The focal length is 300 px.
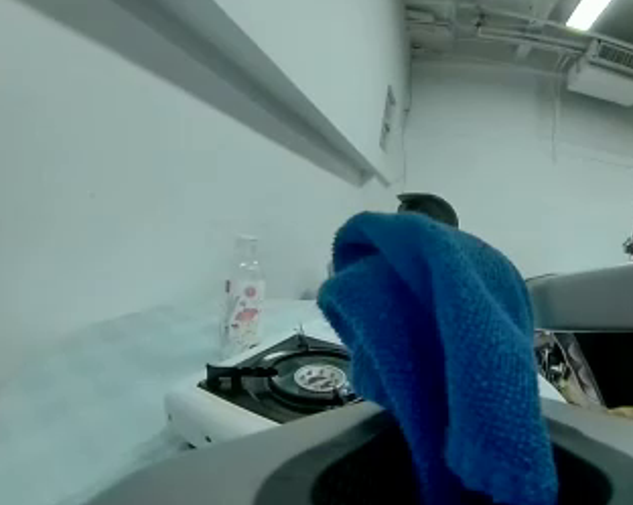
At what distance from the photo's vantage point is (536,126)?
2.555 metres

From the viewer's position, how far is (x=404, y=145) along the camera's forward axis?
314.9cm

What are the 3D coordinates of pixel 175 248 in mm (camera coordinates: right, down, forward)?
(-403, -10, 919)

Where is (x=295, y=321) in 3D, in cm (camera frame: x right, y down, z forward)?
(-6.2, 18.6, 86.4)

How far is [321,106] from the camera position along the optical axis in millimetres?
1269

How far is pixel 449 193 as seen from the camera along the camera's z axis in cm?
298.8

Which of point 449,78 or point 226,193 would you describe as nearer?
point 226,193

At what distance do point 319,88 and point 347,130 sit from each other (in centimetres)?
46.5

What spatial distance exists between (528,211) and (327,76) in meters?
2.605

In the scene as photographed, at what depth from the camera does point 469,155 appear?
2.881 meters

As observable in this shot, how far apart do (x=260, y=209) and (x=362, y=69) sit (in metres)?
1.038

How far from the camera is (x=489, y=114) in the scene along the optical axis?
2758mm

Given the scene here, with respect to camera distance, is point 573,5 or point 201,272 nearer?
point 201,272

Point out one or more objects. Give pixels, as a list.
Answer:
- cloth (445,376)

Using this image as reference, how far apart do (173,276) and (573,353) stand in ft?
3.187

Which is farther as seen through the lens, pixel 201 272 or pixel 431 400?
pixel 201 272

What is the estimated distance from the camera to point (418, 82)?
3.041m

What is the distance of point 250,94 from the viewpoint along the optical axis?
1072 mm
